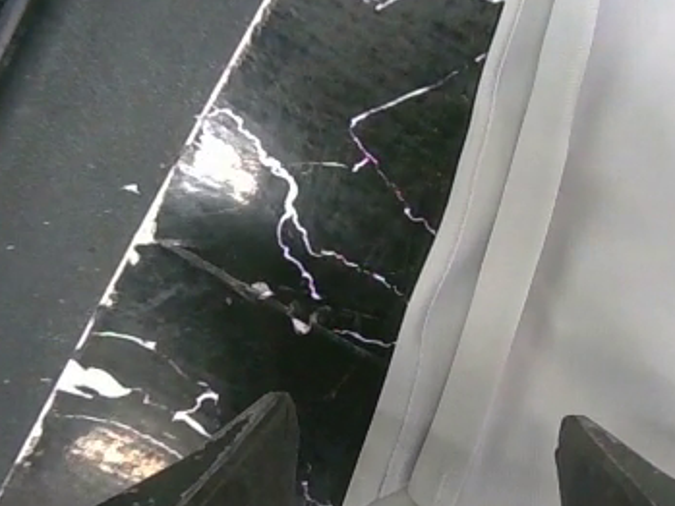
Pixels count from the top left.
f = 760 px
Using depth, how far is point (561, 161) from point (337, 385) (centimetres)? approx 6.7 centimetres
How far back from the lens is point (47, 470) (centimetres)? That's 16.3 centimetres.
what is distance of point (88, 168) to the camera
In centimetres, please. 15.5 centimetres or so.
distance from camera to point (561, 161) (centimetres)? The camera is 15.6 centimetres from point (561, 161).
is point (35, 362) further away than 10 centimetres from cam Yep
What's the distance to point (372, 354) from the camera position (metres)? About 0.162 metres from the camera.
